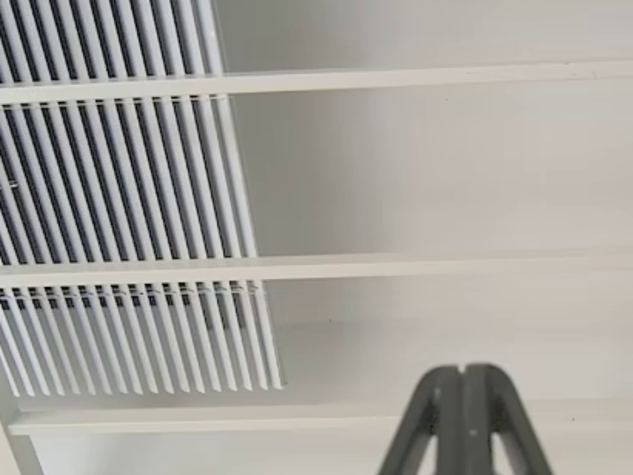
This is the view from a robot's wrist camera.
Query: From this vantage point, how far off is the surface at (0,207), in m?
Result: The distance from the camera to the surface at (0,207) is 0.924 m.
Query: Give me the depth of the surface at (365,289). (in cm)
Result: Looking through the camera, the surface at (365,289) is about 107.4 cm away.
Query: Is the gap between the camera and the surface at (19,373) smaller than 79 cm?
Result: no
